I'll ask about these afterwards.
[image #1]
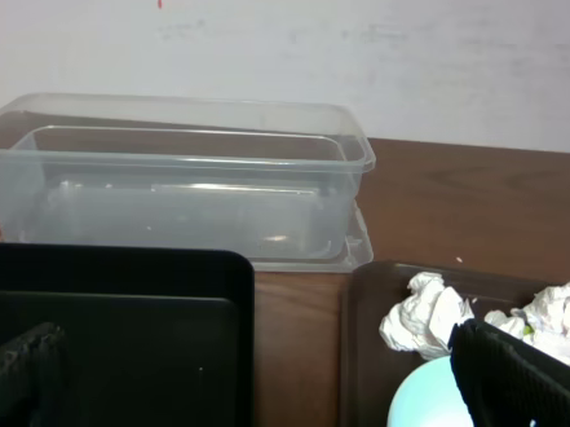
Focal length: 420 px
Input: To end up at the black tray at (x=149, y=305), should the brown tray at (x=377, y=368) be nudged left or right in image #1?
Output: Left
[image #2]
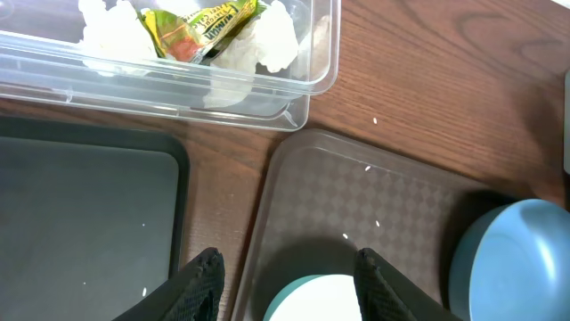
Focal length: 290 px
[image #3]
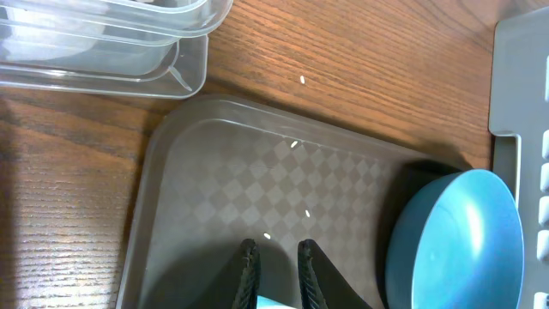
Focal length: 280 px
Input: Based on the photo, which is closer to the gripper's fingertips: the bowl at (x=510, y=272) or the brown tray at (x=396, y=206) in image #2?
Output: The brown tray
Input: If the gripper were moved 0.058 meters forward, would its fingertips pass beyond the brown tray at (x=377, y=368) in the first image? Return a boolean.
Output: False
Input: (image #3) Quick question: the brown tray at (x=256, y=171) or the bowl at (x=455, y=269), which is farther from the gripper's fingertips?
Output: The bowl
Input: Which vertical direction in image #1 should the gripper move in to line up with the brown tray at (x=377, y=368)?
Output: Down
